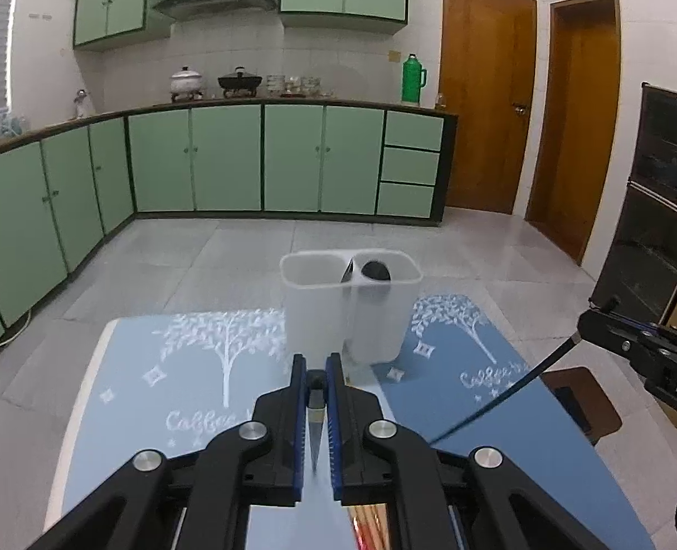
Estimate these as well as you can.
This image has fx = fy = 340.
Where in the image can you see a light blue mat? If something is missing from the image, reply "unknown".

137,398

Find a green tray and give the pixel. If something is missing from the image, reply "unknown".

unknown

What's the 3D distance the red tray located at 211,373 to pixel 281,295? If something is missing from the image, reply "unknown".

unknown

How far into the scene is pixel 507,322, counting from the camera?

139 cm

